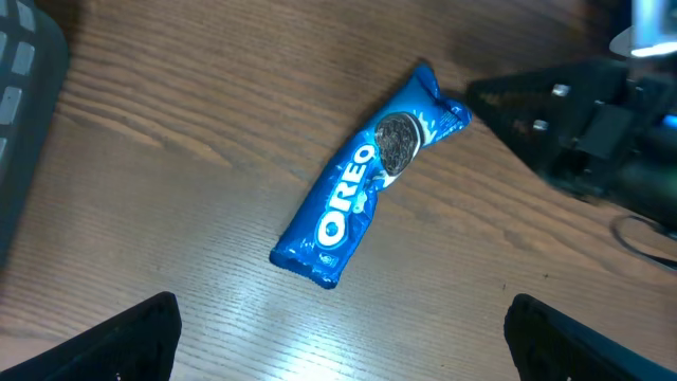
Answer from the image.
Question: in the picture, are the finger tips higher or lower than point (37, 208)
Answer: lower

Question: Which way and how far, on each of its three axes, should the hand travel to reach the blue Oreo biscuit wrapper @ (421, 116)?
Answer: 6 cm right; 1 cm up; 19 cm forward

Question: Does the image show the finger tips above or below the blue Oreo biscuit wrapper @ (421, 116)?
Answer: below

